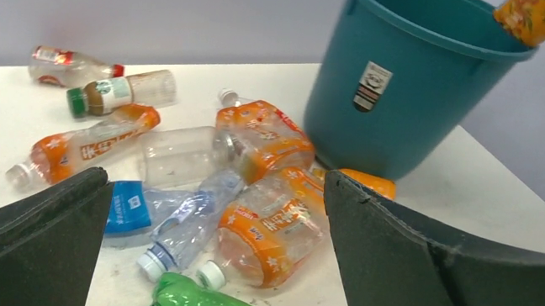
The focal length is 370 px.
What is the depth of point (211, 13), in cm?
69.5
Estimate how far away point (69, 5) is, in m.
0.60
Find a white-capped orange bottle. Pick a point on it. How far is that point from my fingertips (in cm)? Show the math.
Where the fingertips would meet: at (214, 176), depth ≈ 14.9 cm
White-capped orange bottle: at (67, 151), depth ≈ 46.2 cm
Forward = object depth - fingertip depth = 46.2 - 14.9 = 31.3 cm
Right of the fingertips ≈ -19.8 cm
Down from the fingertips ≈ 0.4 cm
Straight-line distance = √(forward² + right² + down²) = √(31.3² + (-19.8)² + 0.4²) = 37.0 cm
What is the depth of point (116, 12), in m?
0.63
